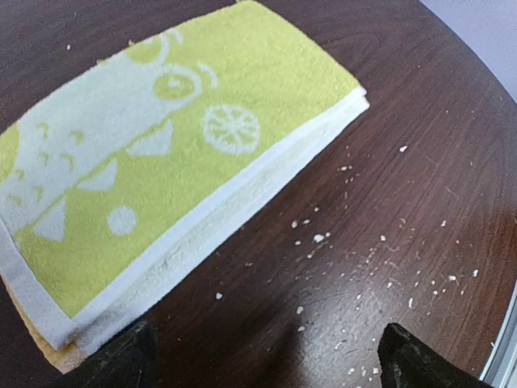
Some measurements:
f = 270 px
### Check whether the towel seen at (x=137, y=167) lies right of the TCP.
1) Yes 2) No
2) No

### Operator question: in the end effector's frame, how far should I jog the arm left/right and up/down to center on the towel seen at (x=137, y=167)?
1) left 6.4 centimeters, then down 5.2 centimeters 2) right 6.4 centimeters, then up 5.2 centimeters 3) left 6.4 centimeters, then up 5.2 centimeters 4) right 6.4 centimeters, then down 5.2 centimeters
3) left 6.4 centimeters, then up 5.2 centimeters

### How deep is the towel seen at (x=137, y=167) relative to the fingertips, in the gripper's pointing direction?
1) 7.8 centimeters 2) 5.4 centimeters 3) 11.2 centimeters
2) 5.4 centimeters

